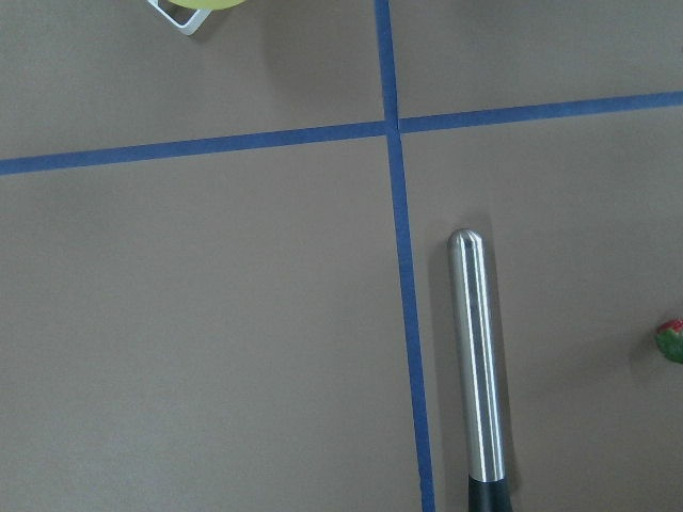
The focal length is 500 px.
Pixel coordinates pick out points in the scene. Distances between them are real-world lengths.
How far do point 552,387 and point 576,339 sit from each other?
0.039 m

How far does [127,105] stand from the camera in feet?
1.069

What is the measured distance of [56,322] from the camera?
0.337m

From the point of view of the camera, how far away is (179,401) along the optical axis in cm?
34.5

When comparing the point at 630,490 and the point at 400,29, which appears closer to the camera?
the point at 400,29

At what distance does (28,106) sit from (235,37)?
0.143 meters

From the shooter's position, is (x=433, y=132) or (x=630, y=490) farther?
(x=630, y=490)

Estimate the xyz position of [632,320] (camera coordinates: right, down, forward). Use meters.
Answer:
(0.207, 0.044, 0.353)

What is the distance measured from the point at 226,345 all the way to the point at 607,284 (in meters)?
0.270

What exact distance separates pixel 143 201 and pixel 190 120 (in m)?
0.062

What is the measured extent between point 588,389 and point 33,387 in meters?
0.390

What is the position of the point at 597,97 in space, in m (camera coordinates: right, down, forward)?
(0.174, -0.110, 0.337)

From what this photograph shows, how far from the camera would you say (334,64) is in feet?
1.078

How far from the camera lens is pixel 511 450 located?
35.9 cm

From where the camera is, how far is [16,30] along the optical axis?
0.318m

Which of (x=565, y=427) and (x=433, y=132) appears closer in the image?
(x=433, y=132)

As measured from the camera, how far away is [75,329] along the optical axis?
13.30 inches

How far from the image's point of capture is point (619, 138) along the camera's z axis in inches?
13.40

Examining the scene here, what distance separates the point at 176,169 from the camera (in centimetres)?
33.1

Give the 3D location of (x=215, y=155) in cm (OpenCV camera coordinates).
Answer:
(-8.5, -6.9, 33.1)

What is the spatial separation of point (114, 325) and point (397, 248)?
0.201 meters
